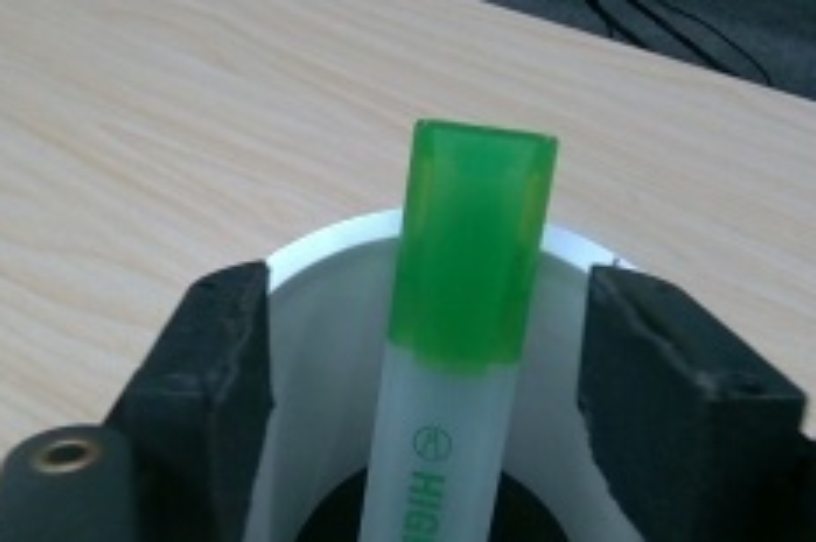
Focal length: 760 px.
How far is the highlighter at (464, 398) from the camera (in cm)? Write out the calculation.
Actual size ≈ 1.7 cm
Edges: (380, 386), (512, 405)
Apparent size = √((512 − 380)² + (405 − 386)²) = 133 px
Depth = focal length × actual size / apparent size = 760 × 1.7 / 133 = 9.7 cm
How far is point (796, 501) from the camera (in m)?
0.067
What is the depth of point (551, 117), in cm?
32.1
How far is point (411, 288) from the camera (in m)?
0.097
